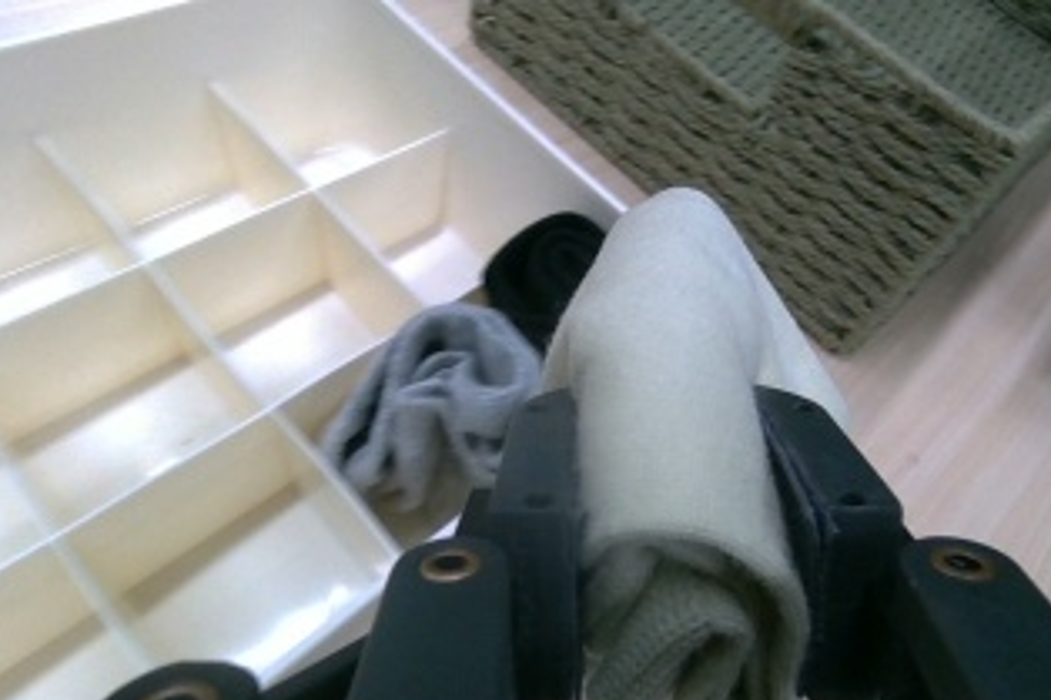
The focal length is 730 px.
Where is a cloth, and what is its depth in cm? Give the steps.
Position in the image: (416, 430)
Endpoints: (380, 493), (506, 324)
Size in the image = √((506 - 380)² + (493 - 324)²) = 211 px
True size ≈ 5.8 cm
Distance = focal length · true size / size in the image = 730 · 5.8 / 211 = 20.1 cm
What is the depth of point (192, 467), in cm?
19.0
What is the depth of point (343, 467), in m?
0.198
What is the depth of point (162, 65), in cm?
24.0
